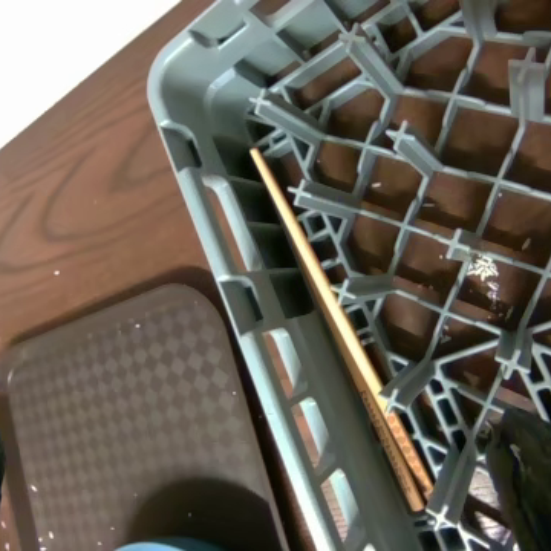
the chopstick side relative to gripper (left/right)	Right
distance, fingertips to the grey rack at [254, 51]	26.3 centimetres
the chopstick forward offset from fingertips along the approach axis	15.4 centimetres
